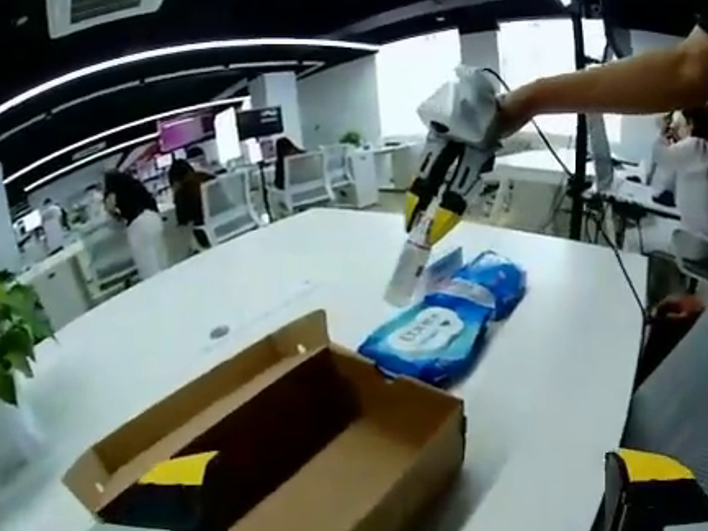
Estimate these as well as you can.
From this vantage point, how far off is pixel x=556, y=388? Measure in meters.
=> 0.326 meters
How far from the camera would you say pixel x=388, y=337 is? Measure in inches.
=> 16.8 inches
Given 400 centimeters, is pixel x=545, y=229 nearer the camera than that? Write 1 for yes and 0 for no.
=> 1
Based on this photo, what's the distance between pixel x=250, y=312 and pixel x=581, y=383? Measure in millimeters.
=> 554 millimeters
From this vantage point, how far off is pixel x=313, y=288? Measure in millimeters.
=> 678 millimeters
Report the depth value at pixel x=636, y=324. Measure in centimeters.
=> 38.6 centimeters
